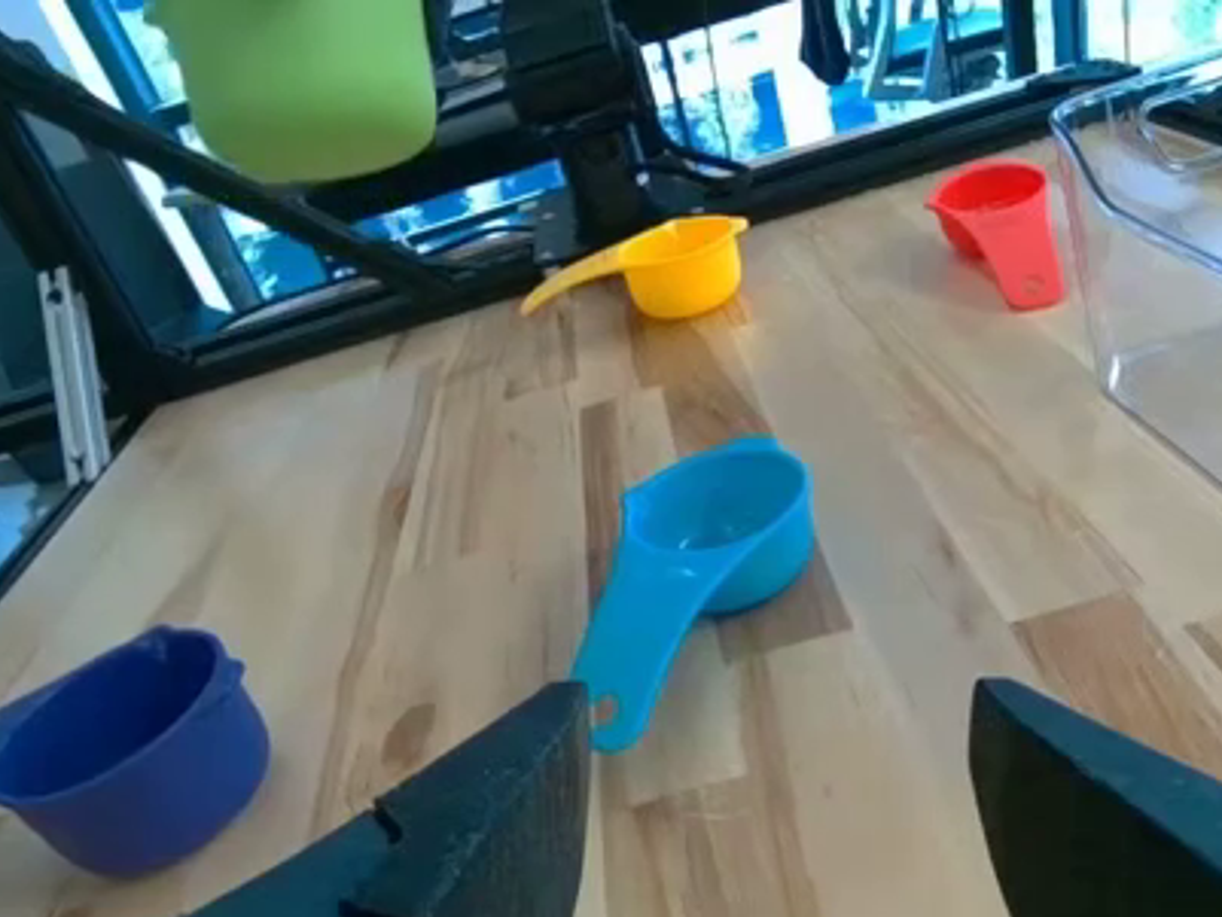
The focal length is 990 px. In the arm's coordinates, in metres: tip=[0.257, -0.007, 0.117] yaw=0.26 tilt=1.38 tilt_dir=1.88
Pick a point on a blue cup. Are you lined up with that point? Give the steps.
Blue cup: at (65, 744)
Spot straight below the gripper: below the picture
Error right in the picture ≈ -0.254 m
Error up in the picture ≈ 0.160 m
Picture right, in the arm's axes = (cos(yaw), sin(yaw)) = (cos(0.26), sin(0.26)) = (0.966, 0.257)
Picture up, in the arm's axes = (-sin(yaw), cos(yaw)) = (-0.257, 0.966)
Move = error right × picture right + error up × picture up = -0.254 × (0.966, 0.257) + 0.160 × (-0.257, 0.966) = (-0.286, 0.089) m
Goal = tip + move = (0.257, -0.007) + (-0.286, 0.089) = (-0.029, 0.082) m
Length of the move = √((-0.286)² + 0.089²) = 0.300 m
Lined up (within 0.02 m)? 0.300 ≥ 0.02, so no
